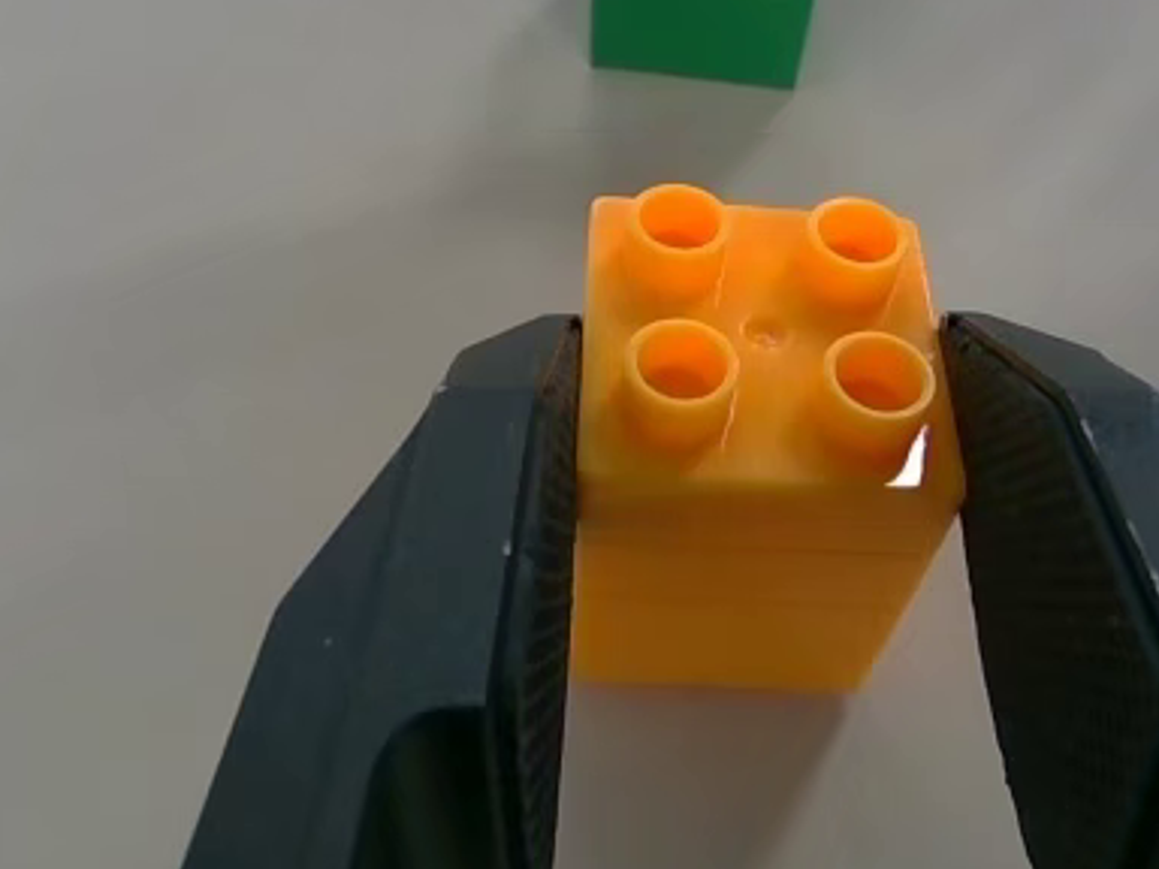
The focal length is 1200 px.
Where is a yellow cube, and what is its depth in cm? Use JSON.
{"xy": [762, 429], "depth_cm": 9.4}
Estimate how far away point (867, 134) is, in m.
0.17
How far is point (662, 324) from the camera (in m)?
0.09
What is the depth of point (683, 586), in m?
0.10
